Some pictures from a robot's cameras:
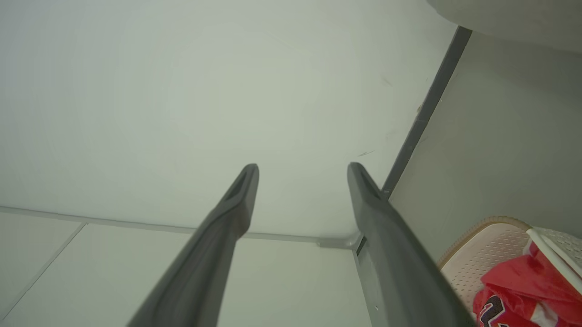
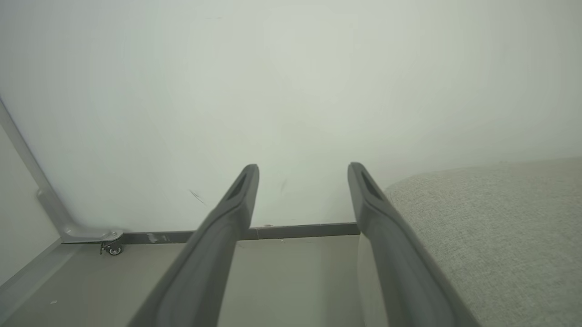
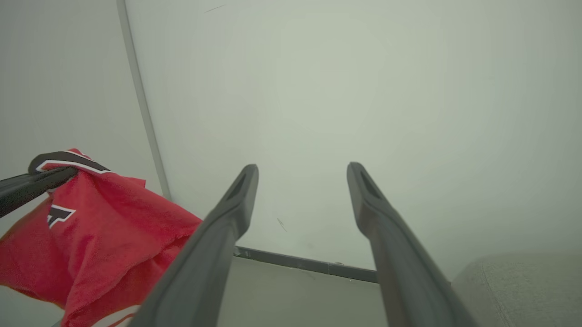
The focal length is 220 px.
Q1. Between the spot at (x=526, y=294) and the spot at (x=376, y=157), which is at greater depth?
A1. The spot at (x=376, y=157) is farther.

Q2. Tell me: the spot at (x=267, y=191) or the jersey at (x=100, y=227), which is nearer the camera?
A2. I'd say the jersey at (x=100, y=227).

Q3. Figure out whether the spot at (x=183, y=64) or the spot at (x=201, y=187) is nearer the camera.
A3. That's the spot at (x=183, y=64).

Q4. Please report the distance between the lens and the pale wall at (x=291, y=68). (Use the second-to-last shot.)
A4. Its depth is about 513 mm.

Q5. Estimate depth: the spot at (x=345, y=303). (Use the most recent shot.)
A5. Its depth is about 713 mm.

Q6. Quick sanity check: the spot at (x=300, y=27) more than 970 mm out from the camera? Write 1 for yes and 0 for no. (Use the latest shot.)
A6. 0

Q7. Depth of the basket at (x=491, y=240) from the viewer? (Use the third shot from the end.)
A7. It's roughly 403 mm from the lens.

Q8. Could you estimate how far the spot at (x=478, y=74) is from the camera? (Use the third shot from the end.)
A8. Roughly 590 mm from the viewpoint.

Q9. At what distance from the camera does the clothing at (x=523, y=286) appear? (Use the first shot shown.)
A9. Maybe 332 mm.

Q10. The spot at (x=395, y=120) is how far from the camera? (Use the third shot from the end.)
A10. The camera is 764 mm from the spot at (x=395, y=120).

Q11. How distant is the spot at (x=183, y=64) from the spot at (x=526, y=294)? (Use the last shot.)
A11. Best guess: 972 mm.

